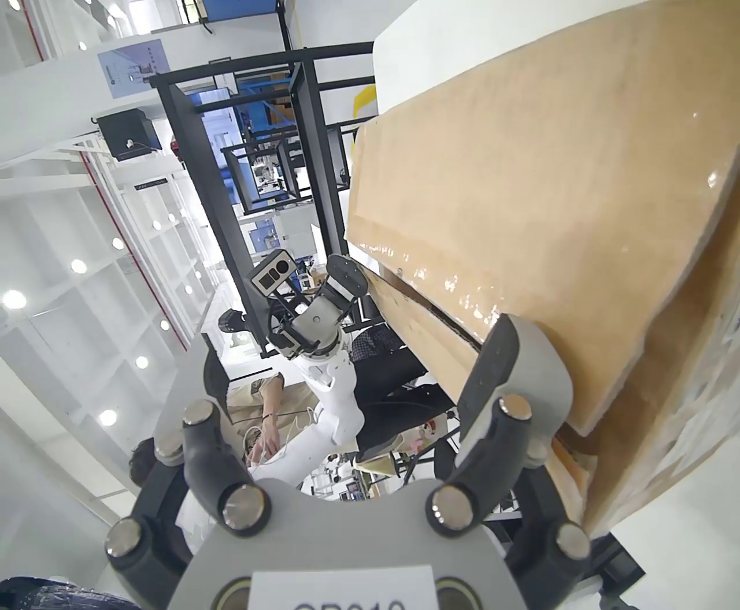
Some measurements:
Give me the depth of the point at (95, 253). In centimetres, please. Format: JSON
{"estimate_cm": 386.4}
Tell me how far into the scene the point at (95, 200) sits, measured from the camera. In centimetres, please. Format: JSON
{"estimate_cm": 396.7}
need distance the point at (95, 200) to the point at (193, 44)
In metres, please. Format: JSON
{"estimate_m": 2.763}
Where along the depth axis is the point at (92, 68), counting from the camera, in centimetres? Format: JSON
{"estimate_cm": 245.7}
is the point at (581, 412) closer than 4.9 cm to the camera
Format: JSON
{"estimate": false}
